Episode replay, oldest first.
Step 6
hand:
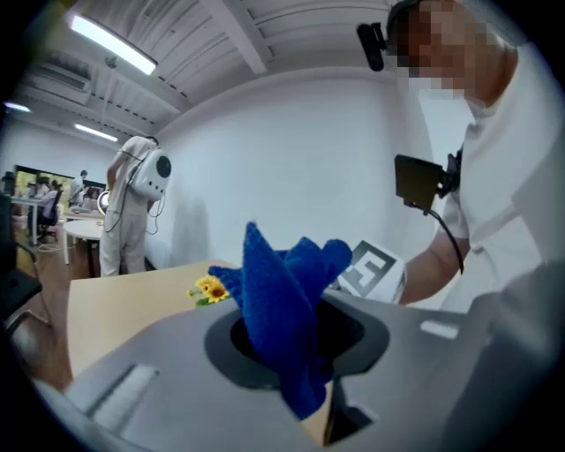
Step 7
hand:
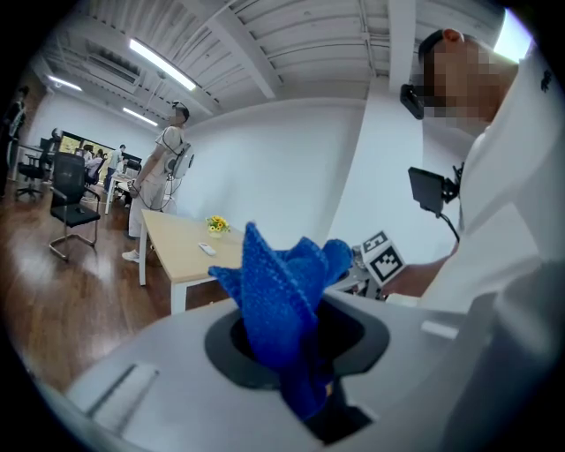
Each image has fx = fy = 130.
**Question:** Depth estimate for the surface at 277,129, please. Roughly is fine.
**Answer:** 146 centimetres

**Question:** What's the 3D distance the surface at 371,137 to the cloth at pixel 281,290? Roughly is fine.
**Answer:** 119 centimetres

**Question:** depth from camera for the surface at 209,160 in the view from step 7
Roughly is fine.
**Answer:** 200 centimetres

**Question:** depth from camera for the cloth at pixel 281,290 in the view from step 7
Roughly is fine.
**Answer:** 6 centimetres

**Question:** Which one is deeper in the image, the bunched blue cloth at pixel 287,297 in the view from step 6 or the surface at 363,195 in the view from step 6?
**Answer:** the surface at 363,195 in the view from step 6

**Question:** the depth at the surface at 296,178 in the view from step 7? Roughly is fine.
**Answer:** 131 centimetres

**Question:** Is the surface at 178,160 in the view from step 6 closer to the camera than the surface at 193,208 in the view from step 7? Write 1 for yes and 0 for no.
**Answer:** 1

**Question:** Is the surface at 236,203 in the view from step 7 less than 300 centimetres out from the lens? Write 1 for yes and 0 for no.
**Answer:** 1

